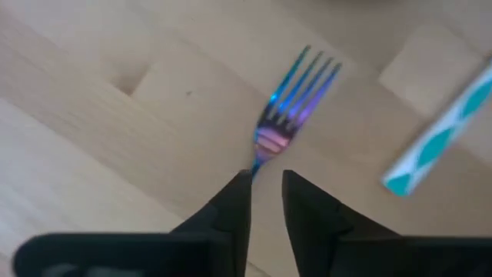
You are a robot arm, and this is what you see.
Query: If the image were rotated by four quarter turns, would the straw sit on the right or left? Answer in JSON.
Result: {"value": "right"}
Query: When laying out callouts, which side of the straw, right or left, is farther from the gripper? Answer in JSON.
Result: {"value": "right"}
